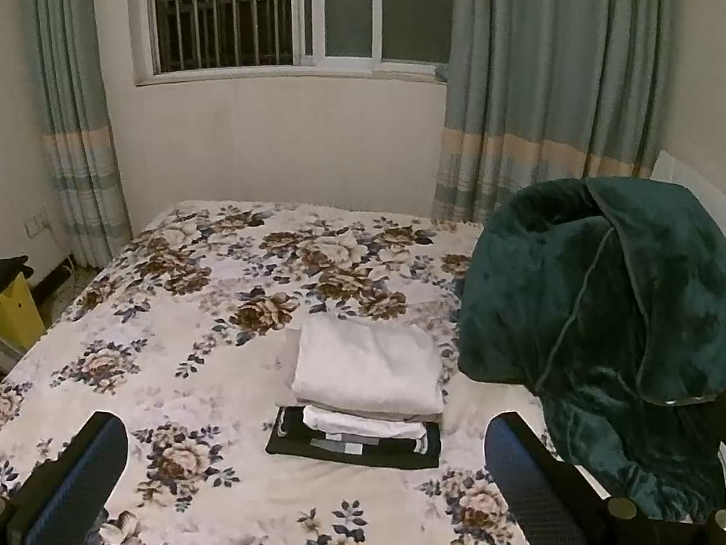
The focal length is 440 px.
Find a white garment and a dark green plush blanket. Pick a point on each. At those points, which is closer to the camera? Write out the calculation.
White garment: at (358, 367), depth ~ 67.2 cm
Dark green plush blanket: at (606, 295), depth ~ 78.3 cm
Comparison: 67.2 < 78.3
Closer to the camera: white garment
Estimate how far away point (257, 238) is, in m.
1.395
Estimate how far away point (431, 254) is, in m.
1.283
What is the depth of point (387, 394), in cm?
65.7
